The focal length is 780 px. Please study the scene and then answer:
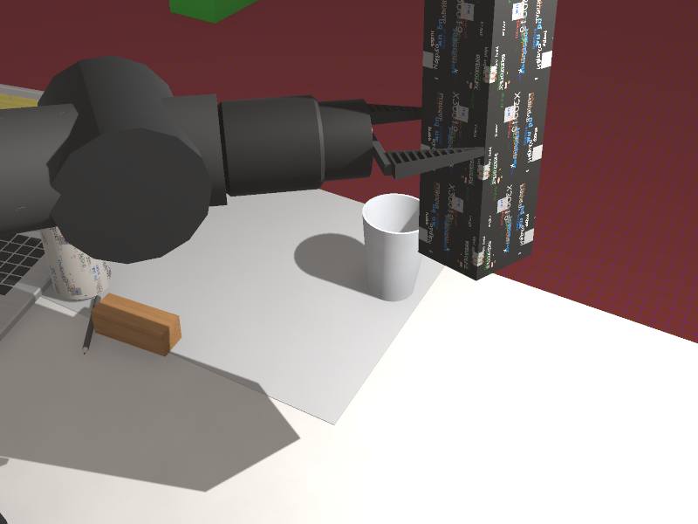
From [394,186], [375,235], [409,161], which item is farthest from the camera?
[394,186]

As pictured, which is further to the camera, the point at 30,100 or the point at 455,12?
the point at 30,100

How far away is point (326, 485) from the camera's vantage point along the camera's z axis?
0.760 meters

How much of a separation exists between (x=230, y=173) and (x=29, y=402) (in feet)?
1.460

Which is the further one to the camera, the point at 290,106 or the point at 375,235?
the point at 375,235

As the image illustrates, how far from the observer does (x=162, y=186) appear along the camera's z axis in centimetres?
50.8

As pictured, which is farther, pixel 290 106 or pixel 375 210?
pixel 375 210

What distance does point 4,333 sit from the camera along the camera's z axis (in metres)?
0.897

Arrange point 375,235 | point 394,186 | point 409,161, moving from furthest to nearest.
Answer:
1. point 394,186
2. point 375,235
3. point 409,161

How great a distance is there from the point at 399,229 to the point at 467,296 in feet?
0.399

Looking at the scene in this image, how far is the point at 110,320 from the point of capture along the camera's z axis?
0.885 m

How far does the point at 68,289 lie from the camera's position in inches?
36.86

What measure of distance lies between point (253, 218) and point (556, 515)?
575 mm

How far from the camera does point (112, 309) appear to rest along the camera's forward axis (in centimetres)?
89.3

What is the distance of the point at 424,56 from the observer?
560mm

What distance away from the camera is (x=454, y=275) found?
1.022m

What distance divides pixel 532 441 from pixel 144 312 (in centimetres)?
45.1

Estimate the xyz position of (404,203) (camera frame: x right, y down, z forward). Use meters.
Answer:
(0.068, -0.072, 0.963)

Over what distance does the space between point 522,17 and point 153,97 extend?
9.92 inches

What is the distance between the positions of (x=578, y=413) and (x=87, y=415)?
1.714ft

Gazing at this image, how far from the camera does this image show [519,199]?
0.591m

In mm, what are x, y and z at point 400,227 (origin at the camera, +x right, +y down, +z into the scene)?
(64, -43, 982)

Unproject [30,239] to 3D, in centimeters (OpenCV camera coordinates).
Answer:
(-41.8, -2.9, 102.4)
